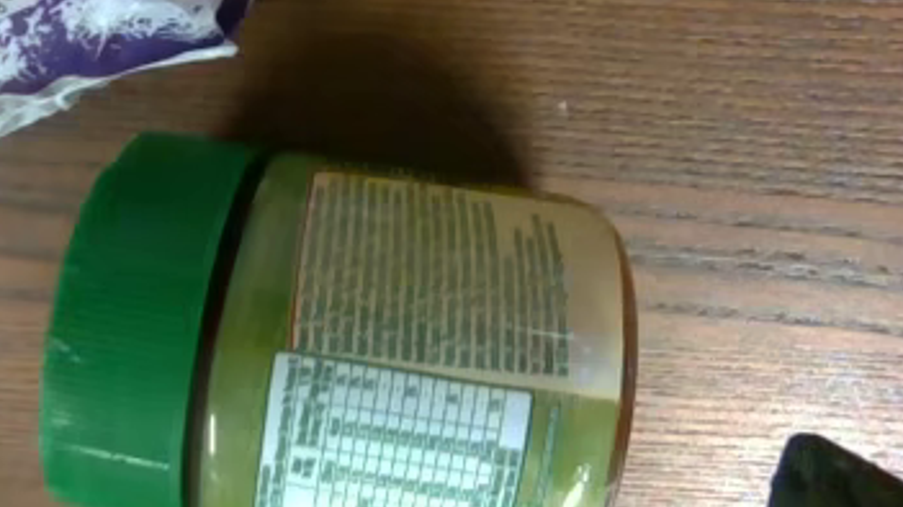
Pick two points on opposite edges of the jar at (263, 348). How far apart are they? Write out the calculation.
Physical size ≈ 8.3 cm
Edge pixels: (54, 314), (628, 408)
Size in pixels = √((628 - 54)² + (408 - 314)²) = 582 px
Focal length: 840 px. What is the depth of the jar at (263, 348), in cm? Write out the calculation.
Depth = focal length × physical size / size in pixels = 840 × 8.3 / 582 = 12.0 cm
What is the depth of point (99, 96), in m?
0.175
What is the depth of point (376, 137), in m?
0.174
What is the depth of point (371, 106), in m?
0.172
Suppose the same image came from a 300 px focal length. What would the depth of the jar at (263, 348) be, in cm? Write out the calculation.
Depth = focal length × physical size / size in pixels = 300 × 8.3 / 582 = 4.3 cm
